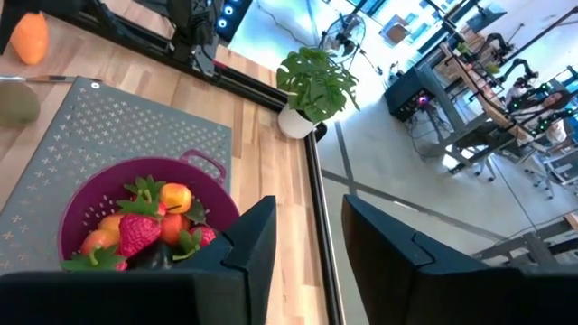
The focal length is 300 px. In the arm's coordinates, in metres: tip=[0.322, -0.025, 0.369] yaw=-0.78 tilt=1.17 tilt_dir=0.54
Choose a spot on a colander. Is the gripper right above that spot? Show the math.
Colander: pixel (90, 194)
Where the gripper would land: below the picture
Offset right in the picture ≈ -0.100 m
Offset up in the picture ≈ 0.087 m
Picture right, in the arm's axes = (cos(yaw), sin(yaw)) = (cos(-0.78), sin(-0.78)) = (0.711, -0.703)
Picture up, in the arm's axes = (-sin(yaw), cos(yaw)) = (0.703, 0.711)
Move = offset right × picture right + offset up × picture up = -0.100 × (0.711, -0.703) + 0.087 × (0.703, 0.711) = (-0.010, 0.132) m
New position = tip + move = (0.322, -0.025) + (-0.010, 0.132) = (0.312, 0.107) m
Length of the move = √((-0.010)² + 0.132²) = 0.132 m
Lined up (within 0.02 m)? 0.132 ≥ 0.02, so no
